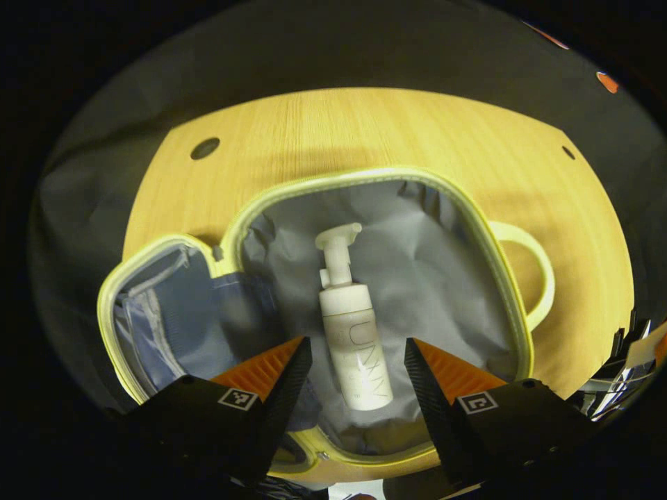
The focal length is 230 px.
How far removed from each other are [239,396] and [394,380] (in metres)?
0.172

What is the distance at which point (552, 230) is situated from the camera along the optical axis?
0.247 meters

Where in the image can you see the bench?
(404,132)

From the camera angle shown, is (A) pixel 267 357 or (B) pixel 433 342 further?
(B) pixel 433 342

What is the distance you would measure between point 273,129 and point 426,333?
0.393 meters

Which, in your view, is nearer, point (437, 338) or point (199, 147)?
point (437, 338)

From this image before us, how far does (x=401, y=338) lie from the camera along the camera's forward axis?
19.5 centimetres

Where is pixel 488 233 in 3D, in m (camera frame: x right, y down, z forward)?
(0.151, -0.019, 0.179)

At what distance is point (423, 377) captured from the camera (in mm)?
95

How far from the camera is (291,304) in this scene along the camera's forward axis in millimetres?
207

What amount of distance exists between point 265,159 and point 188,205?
0.451ft

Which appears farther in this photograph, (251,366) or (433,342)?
(433,342)

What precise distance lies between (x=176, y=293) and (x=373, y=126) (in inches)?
15.20

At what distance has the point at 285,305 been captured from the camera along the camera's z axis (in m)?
0.206

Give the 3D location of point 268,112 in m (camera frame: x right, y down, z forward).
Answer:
(-0.129, -0.285, 0.323)

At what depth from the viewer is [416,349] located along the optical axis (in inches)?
4.74

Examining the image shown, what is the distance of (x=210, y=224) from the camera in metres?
0.262

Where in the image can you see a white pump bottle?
[351, 326]

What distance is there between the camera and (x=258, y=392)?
7.9cm
